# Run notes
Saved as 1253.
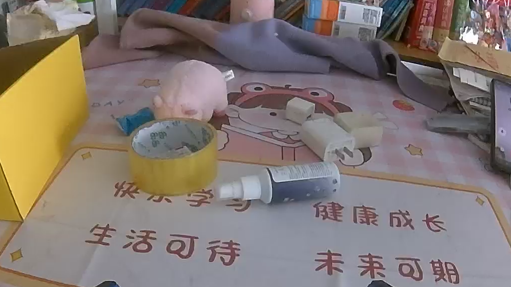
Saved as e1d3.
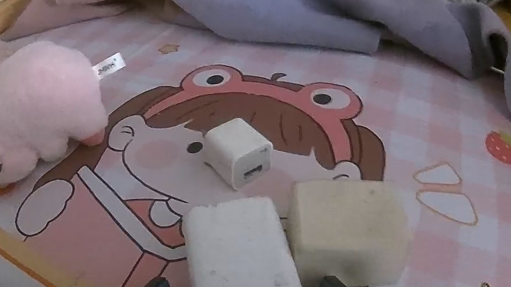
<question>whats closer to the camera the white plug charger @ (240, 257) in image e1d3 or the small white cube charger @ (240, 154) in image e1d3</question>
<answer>The white plug charger.</answer>
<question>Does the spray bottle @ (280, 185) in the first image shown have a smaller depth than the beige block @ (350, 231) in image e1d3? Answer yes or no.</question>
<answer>No.</answer>
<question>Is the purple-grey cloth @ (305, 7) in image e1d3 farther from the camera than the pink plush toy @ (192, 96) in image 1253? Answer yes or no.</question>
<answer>No.</answer>
